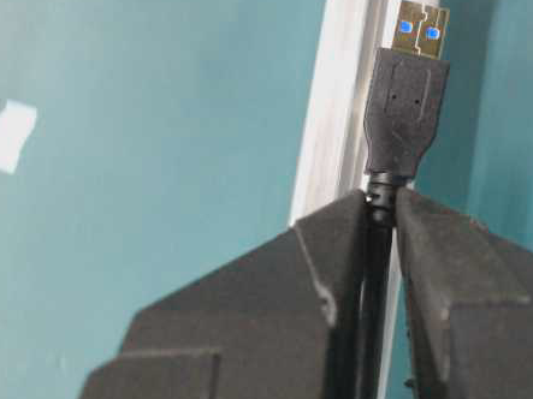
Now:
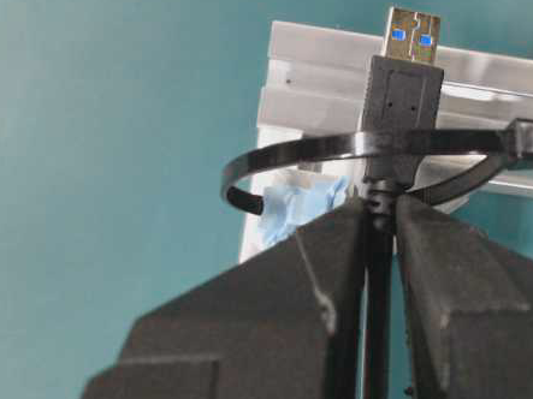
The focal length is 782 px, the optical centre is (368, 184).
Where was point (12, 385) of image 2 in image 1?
[139, 34]
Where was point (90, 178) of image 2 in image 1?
out of view
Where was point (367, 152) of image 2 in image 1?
moved
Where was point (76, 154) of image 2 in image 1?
out of view
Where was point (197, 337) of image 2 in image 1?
on the gripper
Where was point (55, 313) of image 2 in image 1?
out of view
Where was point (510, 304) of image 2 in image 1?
on the gripper
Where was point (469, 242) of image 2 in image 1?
on the gripper
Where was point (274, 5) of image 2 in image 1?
out of view
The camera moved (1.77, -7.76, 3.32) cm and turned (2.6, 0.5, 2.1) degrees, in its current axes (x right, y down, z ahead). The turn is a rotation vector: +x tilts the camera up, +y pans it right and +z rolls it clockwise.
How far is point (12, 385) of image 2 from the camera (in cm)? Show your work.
Same point in image 1: (139, 34)
Lens distortion: small
Without the rotation = (139, 34) rotated by (-2.6, -0.5, -2.1) degrees = (129, 79)
Parallax in y = 79 − 385 = -306 px
Pixels from centre = 79 − 184 = -105 px
Depth = (focal length × move down − pixels from centre × move ahead) ÷ parallax = (782 × (-7.76) − (-105) × 3.32) ÷ (-306) = (-6068.32 − (-348.6)) ÷ (-306) = -5719.72 ÷ (-306) = 18.7 cm
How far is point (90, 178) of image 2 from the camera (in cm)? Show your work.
Same point in image 1: out of view, so can't triangulate
Estimated depth ≈ 20.1 cm
